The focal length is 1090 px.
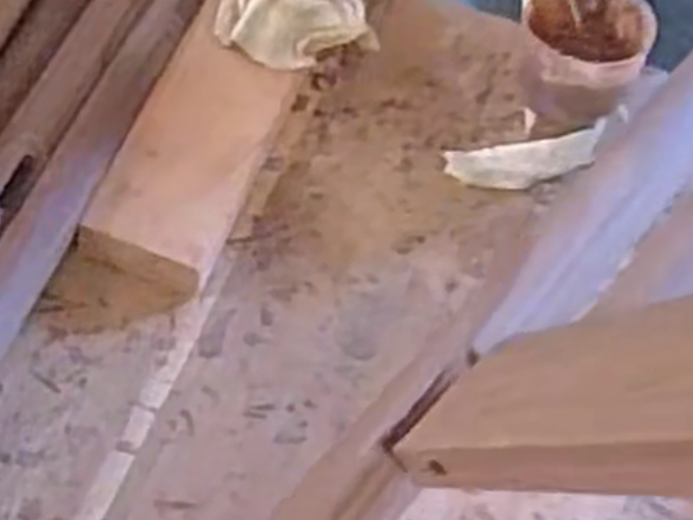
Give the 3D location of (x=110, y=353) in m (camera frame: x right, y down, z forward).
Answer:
(-0.153, 0.060, 0.695)

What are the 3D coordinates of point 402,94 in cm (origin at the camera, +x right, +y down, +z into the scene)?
(3.6, -12.3, 87.9)

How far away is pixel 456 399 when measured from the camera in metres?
0.440

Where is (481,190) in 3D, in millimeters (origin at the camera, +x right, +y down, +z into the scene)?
(91, -47, 827)

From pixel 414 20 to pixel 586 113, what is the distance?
170 mm

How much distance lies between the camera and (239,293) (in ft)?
2.446

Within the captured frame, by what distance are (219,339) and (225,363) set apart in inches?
0.72

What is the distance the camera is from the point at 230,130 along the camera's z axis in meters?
0.779

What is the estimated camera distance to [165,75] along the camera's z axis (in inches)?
31.55

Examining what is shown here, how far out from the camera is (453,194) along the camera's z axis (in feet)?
2.708

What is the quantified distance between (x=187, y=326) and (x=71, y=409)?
0.322 feet

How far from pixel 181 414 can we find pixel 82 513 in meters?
0.093

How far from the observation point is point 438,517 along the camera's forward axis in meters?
0.674

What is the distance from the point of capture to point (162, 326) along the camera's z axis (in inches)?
28.15

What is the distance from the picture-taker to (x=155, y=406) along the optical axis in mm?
682

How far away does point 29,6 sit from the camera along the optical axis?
2.704 feet
